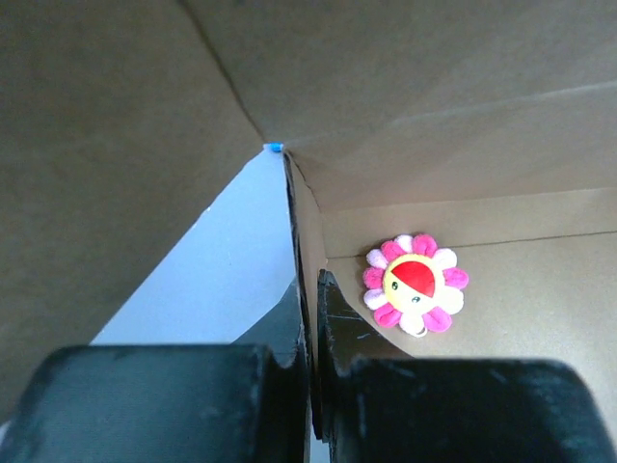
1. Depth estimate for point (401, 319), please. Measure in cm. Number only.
24.4
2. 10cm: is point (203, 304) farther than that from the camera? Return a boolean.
True
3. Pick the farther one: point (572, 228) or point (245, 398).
point (572, 228)
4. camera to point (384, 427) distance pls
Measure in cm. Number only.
3.0
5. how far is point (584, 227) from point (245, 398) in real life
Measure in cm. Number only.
29.6
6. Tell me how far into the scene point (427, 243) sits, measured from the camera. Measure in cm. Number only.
25.4
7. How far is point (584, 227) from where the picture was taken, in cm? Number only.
25.7
